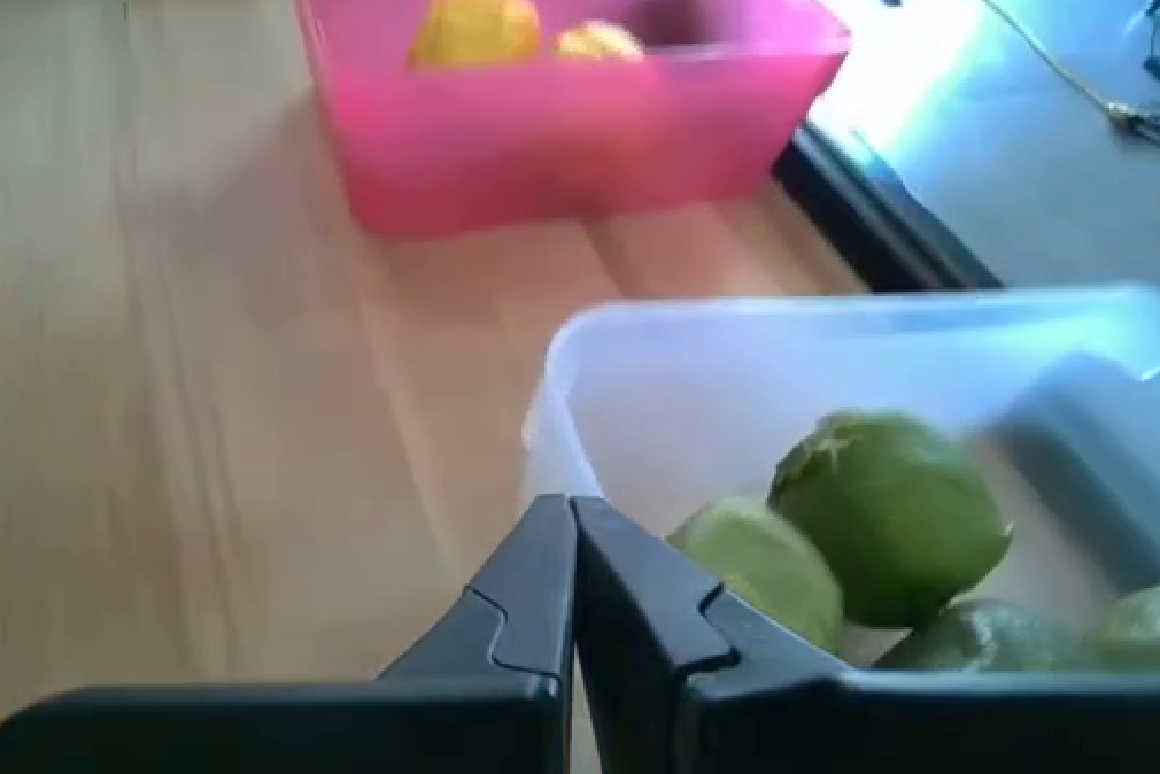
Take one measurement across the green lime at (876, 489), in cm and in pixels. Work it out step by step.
True span ~ 4.7 cm
Edge pixels: (827, 416), (950, 599)
Span in pixels = sqrt((950 - 827)**2 + (599 - 416)**2) = 220 px
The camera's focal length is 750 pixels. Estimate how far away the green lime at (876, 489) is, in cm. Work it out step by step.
Depth = focal length * true span / span in pixels = 750 * 4.7 / 220 = 16.0 cm
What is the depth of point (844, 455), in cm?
16.8
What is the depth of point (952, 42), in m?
2.424
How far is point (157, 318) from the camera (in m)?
0.228
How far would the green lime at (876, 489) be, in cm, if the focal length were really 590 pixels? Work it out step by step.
Depth = focal length * true span / span in pixels = 590 * 4.7 / 220 = 12.6 cm
